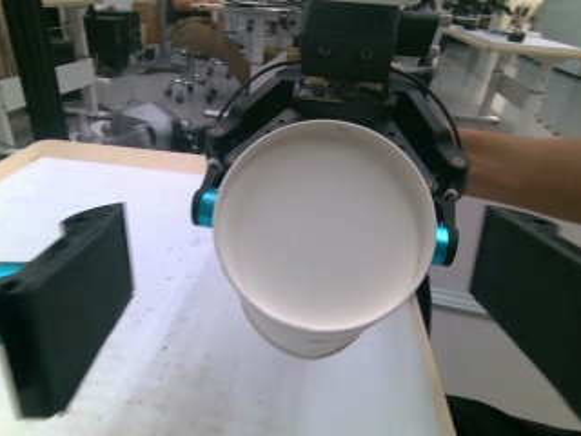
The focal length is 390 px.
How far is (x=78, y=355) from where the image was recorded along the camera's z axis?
0.238 feet

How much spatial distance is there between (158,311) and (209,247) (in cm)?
10.3

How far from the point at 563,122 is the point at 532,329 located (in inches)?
158.90

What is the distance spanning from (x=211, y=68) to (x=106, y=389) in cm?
378.6

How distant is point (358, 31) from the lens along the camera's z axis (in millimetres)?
168

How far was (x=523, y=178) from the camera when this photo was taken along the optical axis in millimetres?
332

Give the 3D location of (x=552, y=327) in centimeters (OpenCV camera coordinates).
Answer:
(5.0, 2.1, 7.8)

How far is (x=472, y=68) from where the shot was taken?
13.190ft

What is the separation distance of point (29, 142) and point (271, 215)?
7.821 ft

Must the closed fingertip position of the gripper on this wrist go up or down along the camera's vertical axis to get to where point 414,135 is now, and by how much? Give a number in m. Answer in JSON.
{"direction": "up", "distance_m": 0.045}

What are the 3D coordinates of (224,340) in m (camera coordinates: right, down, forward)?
(-0.053, 0.097, 0.308)

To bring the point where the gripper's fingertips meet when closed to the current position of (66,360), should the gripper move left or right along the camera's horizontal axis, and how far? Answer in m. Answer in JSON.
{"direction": "left", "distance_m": 0.043}

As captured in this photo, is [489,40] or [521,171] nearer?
[521,171]

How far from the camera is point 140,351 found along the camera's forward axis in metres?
0.288

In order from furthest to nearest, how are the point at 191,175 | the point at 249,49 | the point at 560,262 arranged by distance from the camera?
the point at 249,49 > the point at 191,175 > the point at 560,262

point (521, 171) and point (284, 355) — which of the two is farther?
point (521, 171)

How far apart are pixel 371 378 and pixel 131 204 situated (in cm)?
33.7

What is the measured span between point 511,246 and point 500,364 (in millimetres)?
1158

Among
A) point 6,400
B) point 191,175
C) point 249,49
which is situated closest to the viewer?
point 6,400

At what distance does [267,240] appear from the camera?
127 millimetres

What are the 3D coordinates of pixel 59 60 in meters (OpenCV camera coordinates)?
(-1.377, -0.935, 2.227)

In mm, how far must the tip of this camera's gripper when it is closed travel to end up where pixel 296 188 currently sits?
25

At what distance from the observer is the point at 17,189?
471mm

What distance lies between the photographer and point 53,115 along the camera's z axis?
48.07 inches

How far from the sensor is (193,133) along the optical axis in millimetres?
1951

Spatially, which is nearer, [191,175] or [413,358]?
[413,358]

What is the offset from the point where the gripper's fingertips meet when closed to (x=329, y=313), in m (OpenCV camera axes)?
(0.009, 0.022, 0.006)
